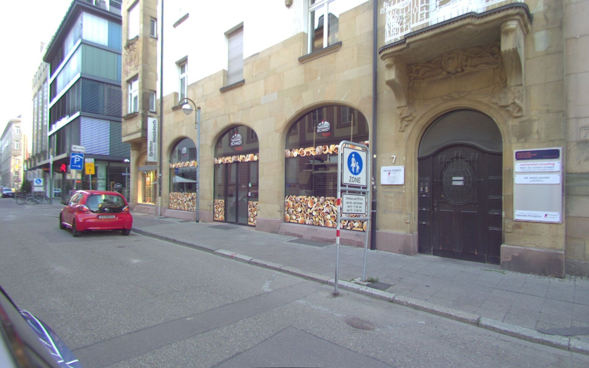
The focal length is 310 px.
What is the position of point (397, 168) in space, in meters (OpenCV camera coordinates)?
(2.39, -0.32, 6.81)

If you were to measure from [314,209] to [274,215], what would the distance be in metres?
1.45

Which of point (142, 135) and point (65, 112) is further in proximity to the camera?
point (65, 112)

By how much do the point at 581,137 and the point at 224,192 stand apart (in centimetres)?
1002

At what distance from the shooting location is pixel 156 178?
1729 cm

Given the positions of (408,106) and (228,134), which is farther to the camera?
(228,134)

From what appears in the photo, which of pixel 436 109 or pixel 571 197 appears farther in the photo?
pixel 436 109

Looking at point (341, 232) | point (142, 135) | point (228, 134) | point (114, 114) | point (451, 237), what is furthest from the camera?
point (114, 114)

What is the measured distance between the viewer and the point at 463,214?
20.1 feet

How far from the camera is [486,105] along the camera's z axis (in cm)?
569

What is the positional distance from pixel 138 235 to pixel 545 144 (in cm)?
1115

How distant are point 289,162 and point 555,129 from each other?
6.41m

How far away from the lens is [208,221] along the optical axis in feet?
39.8

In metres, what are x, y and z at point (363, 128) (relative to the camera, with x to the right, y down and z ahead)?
(2.84, -2.04, 11.77)

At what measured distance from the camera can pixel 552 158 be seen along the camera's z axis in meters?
4.94

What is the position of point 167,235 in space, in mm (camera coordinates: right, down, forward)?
(-3860, 1619, 9617)

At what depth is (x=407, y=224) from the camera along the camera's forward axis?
6.61 meters

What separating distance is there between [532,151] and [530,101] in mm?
854

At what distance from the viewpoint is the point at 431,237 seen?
654cm

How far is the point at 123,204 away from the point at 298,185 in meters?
5.86

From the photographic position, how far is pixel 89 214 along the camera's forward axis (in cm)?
946

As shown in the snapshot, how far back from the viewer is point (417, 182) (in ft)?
21.8

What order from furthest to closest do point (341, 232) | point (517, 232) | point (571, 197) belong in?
point (341, 232) > point (517, 232) > point (571, 197)
